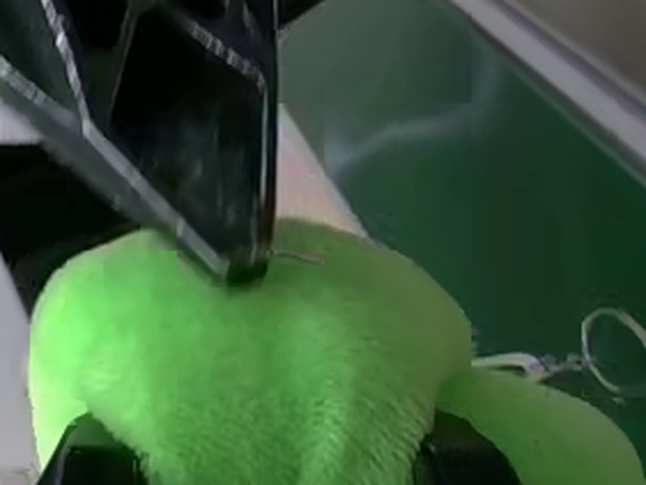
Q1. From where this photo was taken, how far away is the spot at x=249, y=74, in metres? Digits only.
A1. 0.089

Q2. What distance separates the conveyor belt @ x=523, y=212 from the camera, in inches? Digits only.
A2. 9.7

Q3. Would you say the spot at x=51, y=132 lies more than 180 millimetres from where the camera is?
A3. Nope.

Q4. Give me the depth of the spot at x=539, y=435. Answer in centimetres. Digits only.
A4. 9.6

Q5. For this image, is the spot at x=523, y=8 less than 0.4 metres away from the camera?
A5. Yep.

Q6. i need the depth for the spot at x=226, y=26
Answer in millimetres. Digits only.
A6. 89

